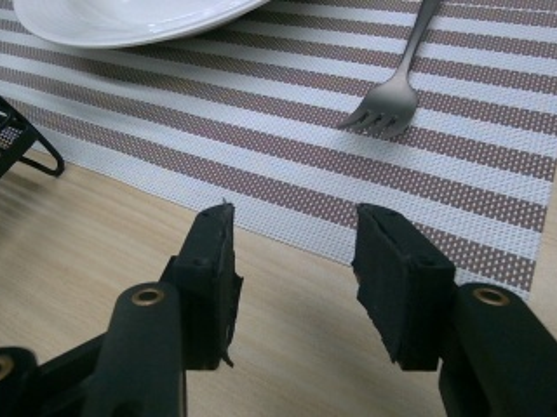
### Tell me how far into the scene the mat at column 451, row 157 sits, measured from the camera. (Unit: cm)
15.3cm

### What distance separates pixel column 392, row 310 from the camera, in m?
0.076m

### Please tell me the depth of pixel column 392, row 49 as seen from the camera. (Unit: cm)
19.3cm

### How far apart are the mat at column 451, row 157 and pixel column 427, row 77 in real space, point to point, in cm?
4.8cm

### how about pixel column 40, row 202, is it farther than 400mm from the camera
nope

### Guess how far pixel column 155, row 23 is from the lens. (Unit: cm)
22.7cm

